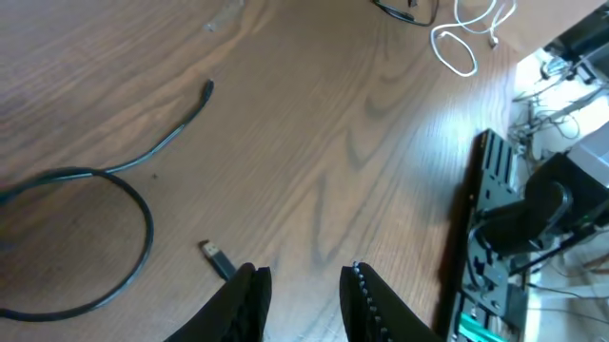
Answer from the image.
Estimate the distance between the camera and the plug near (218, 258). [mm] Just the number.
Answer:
288
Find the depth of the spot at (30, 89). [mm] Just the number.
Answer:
283
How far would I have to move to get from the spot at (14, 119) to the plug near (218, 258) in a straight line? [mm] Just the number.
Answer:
216
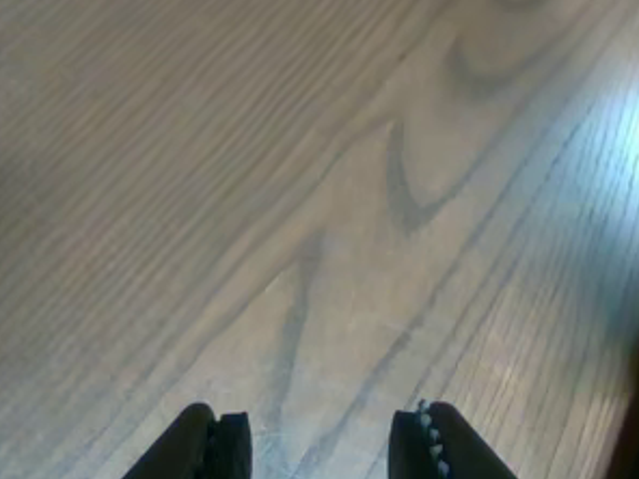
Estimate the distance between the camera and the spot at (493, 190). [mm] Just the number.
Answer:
382
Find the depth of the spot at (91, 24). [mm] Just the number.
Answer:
307
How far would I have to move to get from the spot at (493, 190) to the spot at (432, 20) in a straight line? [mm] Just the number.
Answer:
106
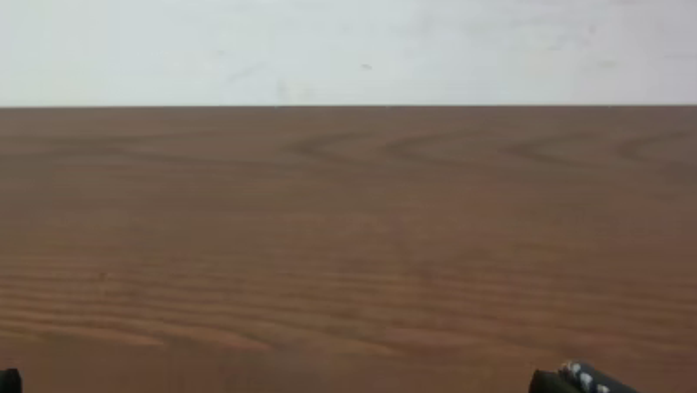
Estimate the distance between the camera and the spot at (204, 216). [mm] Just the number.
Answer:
433
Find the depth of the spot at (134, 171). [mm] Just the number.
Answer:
490
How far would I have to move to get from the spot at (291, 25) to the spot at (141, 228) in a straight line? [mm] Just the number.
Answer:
271
